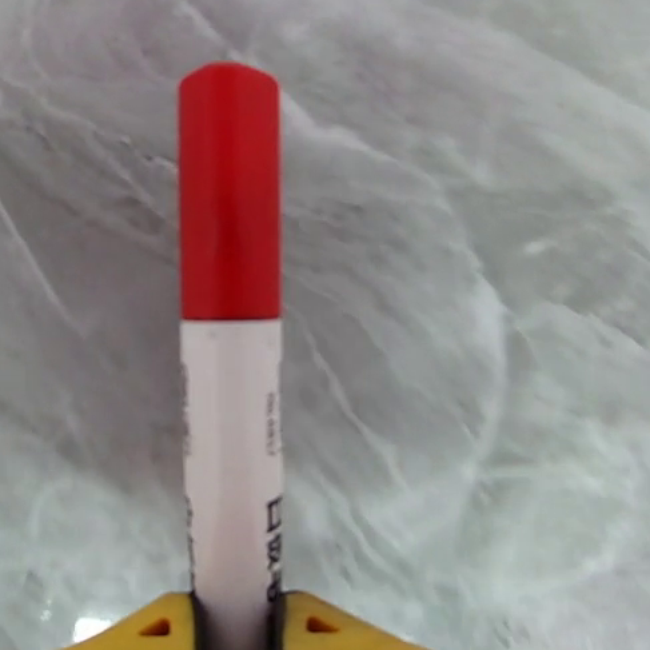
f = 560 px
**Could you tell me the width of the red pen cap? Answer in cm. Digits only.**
1.4

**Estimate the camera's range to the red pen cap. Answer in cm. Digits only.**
7.0

